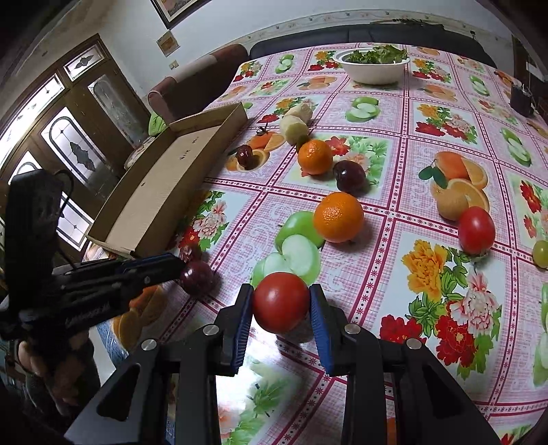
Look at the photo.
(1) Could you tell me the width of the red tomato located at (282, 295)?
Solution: ~3.3 centimeters.
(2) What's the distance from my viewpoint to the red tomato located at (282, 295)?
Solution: ~10.4 centimeters.
